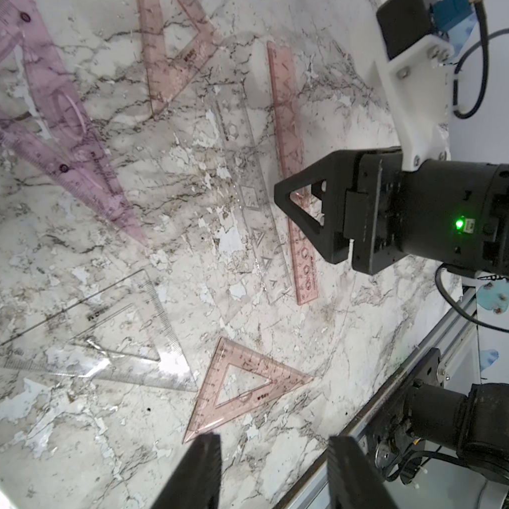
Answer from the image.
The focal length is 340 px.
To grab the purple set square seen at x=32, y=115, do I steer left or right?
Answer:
Horizontally, the purple set square seen at x=32, y=115 is offset from the gripper to the left.
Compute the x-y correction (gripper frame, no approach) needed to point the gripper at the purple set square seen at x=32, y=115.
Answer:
The in-plane displacement from the gripper axis to the purple set square seen at x=32, y=115 amounts to 120 millimeters left and 73 millimeters up.
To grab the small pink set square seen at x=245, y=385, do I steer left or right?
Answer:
Horizontally, the small pink set square seen at x=245, y=385 is offset from the gripper to the left.
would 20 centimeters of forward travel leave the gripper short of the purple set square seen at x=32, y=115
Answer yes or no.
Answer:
no
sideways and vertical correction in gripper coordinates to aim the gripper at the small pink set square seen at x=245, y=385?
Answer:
To center the small pink set square seen at x=245, y=385 on the tool axis, the gripper moves 22 millimeters left and 113 millimeters down.
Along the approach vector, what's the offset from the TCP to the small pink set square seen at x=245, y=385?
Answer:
Projected onto the approach axis, the distance from the fingertips to the small pink set square seen at x=245, y=385 comes to 131 millimeters.
